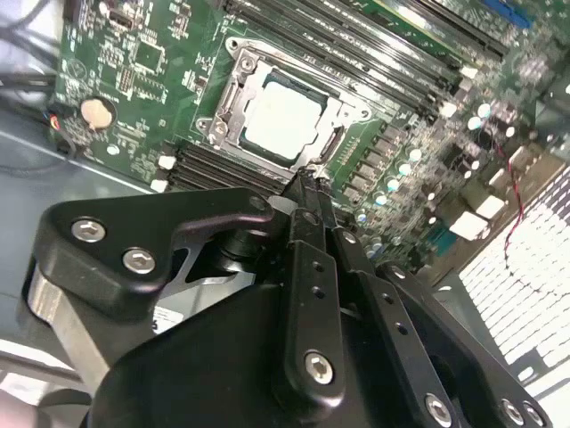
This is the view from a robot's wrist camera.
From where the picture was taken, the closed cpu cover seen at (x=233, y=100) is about 22.6 centimetres away.
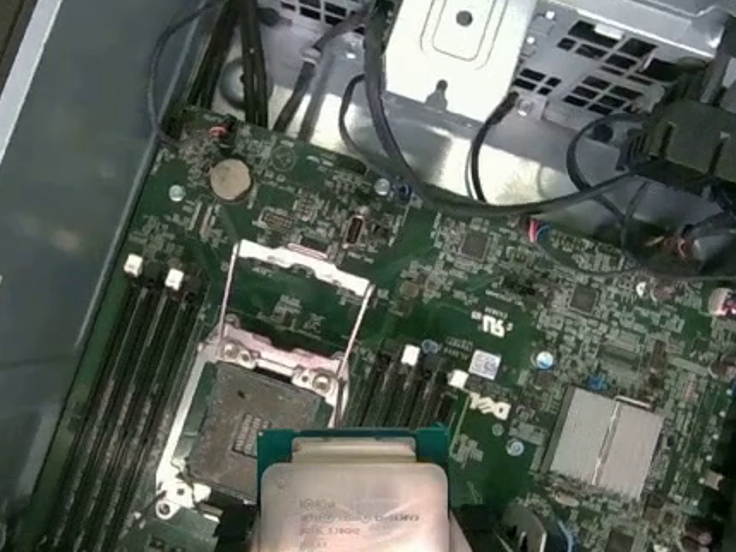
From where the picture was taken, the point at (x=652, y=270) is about 33.5 centimetres away.
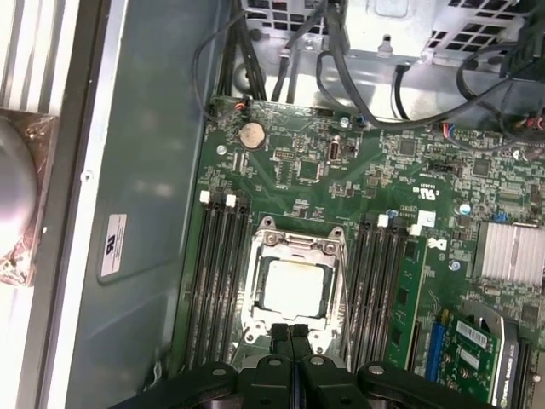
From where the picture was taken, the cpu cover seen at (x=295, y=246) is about 26.4 centimetres away.
